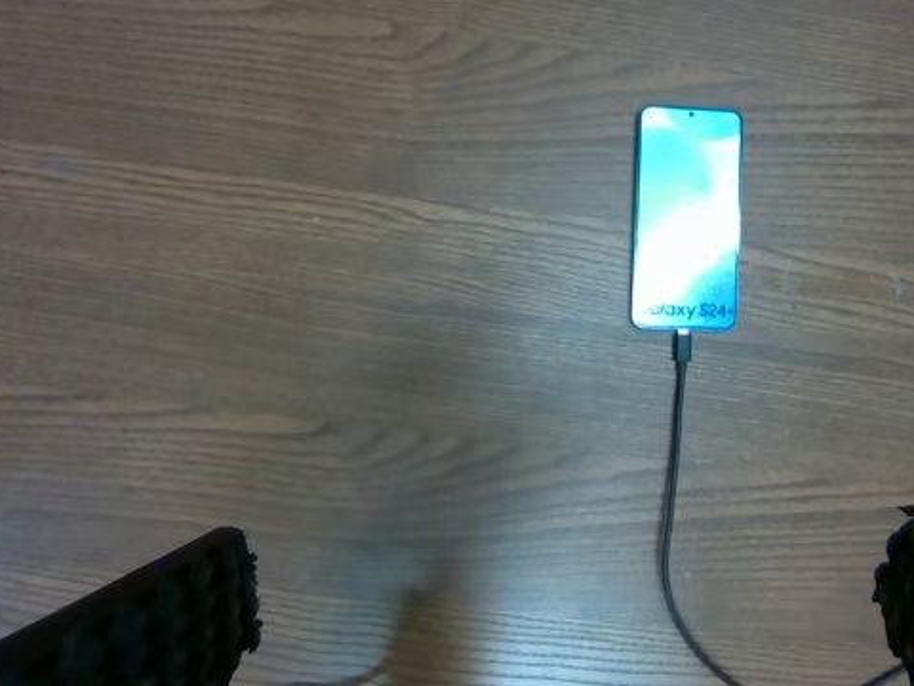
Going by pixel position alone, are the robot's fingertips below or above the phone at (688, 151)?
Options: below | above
below
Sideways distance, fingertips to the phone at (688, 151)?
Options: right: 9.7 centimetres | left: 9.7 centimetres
right: 9.7 centimetres
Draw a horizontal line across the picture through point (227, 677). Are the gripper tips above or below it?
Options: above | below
above
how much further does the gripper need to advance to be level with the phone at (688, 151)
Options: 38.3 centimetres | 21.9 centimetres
38.3 centimetres
